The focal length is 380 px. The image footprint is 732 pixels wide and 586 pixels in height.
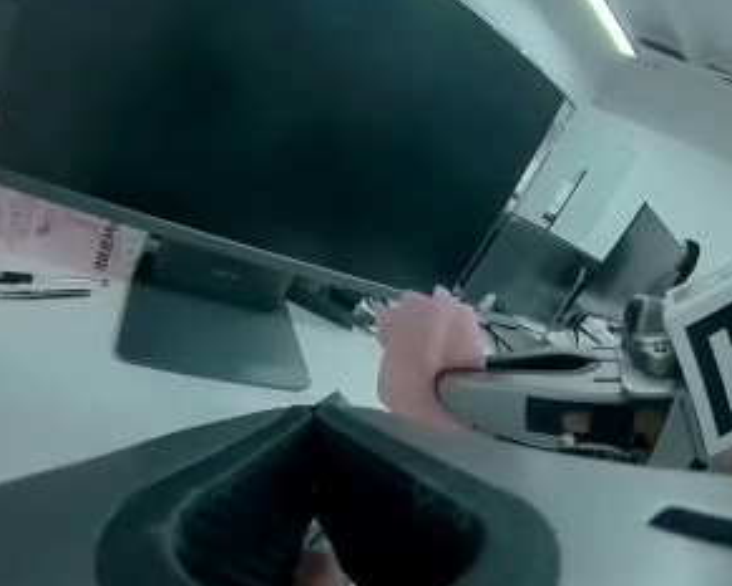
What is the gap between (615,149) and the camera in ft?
13.544

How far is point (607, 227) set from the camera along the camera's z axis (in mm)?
4208

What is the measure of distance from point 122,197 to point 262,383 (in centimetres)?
23.3

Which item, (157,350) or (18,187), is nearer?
(18,187)

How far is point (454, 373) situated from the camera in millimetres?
232

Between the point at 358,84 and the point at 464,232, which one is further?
the point at 464,232

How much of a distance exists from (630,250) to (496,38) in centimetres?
94.4

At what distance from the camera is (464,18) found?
30.4cm

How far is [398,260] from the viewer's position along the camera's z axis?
441 millimetres

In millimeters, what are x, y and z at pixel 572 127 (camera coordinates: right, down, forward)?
(2767, -2069, 4477)

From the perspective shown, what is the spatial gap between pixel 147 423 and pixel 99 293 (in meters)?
0.169

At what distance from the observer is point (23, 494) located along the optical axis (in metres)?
0.049

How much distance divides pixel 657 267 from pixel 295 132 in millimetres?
1382

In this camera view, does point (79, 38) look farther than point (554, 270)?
No

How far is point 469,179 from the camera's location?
41.7 cm

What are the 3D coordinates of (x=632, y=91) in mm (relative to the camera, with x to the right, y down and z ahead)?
(3437, -2354, 3958)

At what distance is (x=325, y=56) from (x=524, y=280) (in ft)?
2.898

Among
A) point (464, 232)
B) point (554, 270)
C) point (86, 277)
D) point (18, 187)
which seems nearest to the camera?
point (18, 187)

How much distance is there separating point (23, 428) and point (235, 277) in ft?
0.920

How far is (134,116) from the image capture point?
24.5cm

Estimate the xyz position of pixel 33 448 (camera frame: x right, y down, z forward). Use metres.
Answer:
(-0.228, 0.122, 0.207)

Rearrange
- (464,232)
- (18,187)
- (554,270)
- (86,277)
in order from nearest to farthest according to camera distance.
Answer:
1. (18,187)
2. (86,277)
3. (464,232)
4. (554,270)

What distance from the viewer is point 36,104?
8.05 inches
